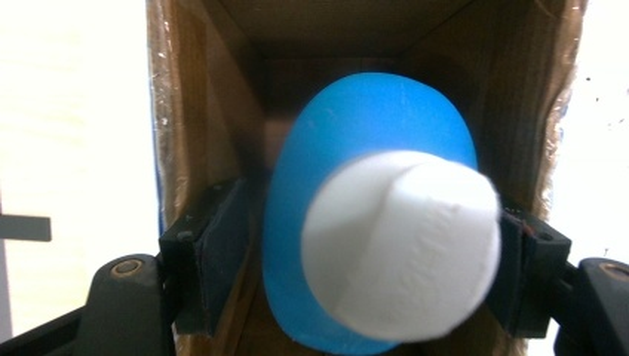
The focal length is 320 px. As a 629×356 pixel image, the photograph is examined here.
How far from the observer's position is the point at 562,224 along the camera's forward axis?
0.829 feet

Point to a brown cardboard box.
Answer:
(201,111)

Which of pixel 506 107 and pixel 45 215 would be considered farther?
pixel 45 215

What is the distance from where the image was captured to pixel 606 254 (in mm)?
256

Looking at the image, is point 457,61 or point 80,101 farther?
point 80,101

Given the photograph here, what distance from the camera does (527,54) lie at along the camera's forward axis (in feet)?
0.28

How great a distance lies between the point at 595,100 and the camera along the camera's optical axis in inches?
9.38

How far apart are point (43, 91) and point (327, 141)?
285mm

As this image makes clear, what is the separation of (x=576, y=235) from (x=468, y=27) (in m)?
0.24

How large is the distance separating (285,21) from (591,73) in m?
0.24

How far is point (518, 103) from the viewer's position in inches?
3.47

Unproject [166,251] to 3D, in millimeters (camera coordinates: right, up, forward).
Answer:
(-30, -15, 65)

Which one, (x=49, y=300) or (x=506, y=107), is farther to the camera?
(x=49, y=300)

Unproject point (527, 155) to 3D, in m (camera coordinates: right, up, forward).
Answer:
(0.056, 0.006, 0.085)

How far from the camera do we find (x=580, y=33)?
0.247 feet

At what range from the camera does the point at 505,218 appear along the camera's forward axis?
71mm

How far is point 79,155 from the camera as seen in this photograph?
0.848 feet

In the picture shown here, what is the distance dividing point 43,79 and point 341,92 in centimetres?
28.3
